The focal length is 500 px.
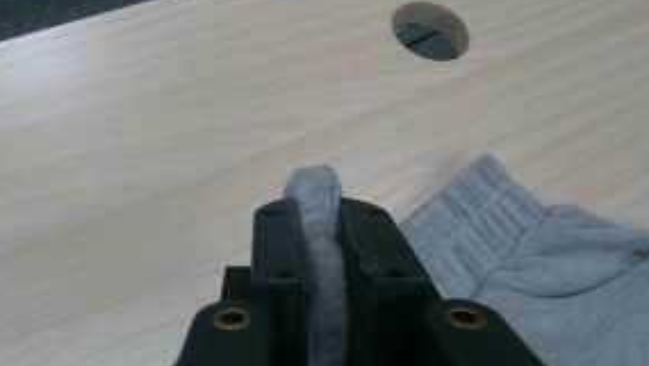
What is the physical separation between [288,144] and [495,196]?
0.10 m

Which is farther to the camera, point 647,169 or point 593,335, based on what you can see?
point 647,169

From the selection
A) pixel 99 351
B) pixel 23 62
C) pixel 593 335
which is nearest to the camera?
pixel 99 351

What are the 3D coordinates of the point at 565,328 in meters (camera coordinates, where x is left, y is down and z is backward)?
(-0.104, 0.063, -0.221)

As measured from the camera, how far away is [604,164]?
0.953 feet

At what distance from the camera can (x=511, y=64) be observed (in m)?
0.32

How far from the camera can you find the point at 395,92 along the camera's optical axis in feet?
0.94

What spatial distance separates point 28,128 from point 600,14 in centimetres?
36.5

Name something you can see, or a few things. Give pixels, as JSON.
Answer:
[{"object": "grey cloth", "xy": [319, 262]}]

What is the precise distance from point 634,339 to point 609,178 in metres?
0.10

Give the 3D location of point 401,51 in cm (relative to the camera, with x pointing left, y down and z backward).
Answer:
(-4.5, -7.8, -30.3)

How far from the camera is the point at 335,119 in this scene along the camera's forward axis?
26.8 centimetres

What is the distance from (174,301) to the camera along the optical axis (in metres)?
0.20

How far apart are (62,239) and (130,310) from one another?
45mm

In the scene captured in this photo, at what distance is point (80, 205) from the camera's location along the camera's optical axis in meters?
0.21

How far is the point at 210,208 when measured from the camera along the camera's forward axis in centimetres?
22.7

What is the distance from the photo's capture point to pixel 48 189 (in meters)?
0.21
